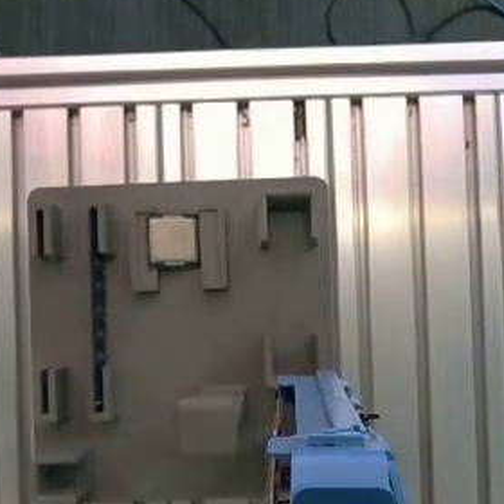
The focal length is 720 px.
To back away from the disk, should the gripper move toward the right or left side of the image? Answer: Left
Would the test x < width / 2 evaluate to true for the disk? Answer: No
